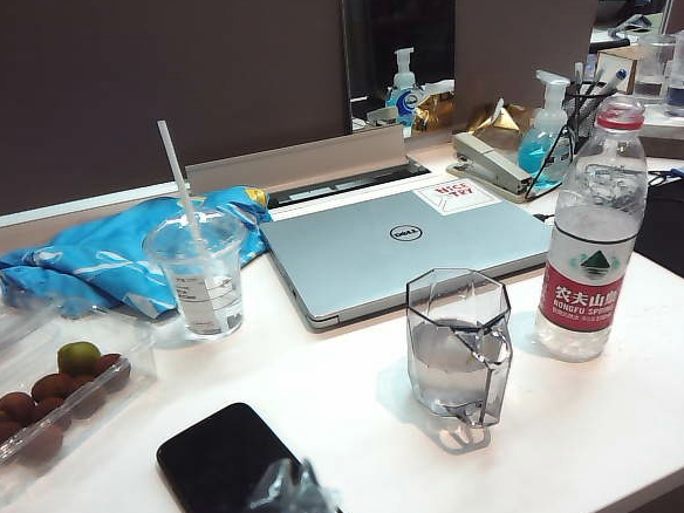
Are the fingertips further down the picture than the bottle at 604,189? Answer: Yes
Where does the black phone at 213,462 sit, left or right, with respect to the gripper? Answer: Left
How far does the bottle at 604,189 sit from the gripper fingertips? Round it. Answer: 0.38 meters
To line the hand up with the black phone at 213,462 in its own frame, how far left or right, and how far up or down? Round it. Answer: Left: 0.09 meters, down: 0.24 meters
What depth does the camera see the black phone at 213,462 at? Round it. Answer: 0.40 meters
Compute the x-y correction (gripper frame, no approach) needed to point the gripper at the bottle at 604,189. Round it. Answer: Right: 0.20 meters, down: 0.06 meters
